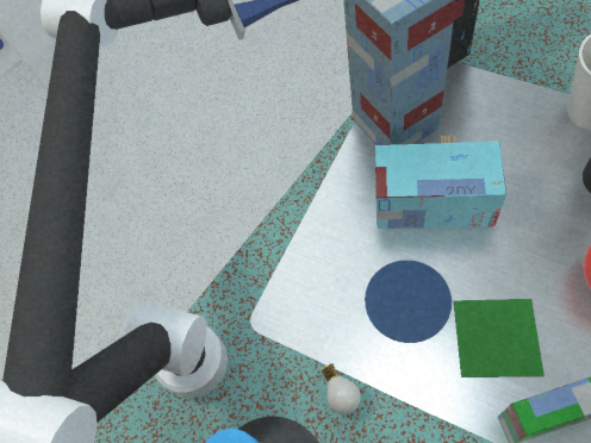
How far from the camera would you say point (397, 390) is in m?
0.58

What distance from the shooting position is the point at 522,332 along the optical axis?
0.58 metres

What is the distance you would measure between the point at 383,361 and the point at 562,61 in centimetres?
43.1

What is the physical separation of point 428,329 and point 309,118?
1.28 meters

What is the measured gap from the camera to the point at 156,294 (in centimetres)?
161.2

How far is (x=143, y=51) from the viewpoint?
201.1cm

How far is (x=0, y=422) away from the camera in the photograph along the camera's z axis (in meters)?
0.35

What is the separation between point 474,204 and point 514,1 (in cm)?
34.1

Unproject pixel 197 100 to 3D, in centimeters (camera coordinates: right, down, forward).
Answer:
(-30.7, -37.8, 188.8)

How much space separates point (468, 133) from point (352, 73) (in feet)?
0.53

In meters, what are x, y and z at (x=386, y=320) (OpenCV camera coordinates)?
(0.092, 0.100, 0.607)

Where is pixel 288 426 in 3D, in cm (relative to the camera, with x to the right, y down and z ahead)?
(-0.4, 13.2, 38.7)

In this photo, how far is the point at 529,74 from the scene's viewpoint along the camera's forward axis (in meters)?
0.72

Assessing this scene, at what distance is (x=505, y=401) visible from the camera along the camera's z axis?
22.12 inches

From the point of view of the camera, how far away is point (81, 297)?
1638 millimetres

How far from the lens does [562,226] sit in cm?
63.1
